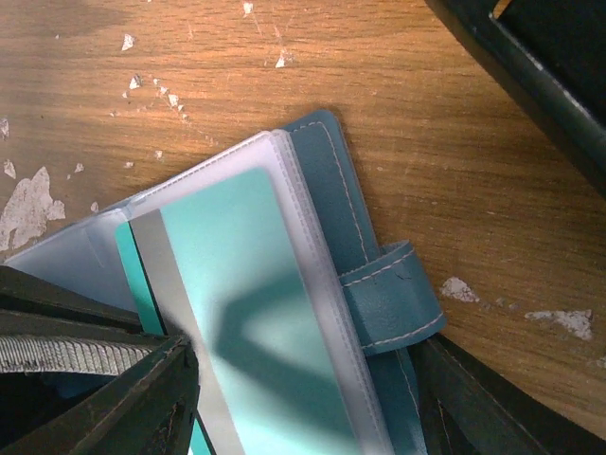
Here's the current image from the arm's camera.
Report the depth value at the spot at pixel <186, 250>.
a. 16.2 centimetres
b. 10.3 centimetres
b
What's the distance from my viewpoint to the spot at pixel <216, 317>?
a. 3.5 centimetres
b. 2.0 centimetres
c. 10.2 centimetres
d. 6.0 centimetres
c
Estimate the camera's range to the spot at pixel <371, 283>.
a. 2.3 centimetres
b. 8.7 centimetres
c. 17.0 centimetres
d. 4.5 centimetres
b
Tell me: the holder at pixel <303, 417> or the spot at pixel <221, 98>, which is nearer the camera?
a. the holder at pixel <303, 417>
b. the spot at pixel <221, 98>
a
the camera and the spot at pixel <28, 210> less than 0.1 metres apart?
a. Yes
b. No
b
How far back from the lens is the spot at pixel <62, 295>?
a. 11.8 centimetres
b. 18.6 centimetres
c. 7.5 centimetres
a
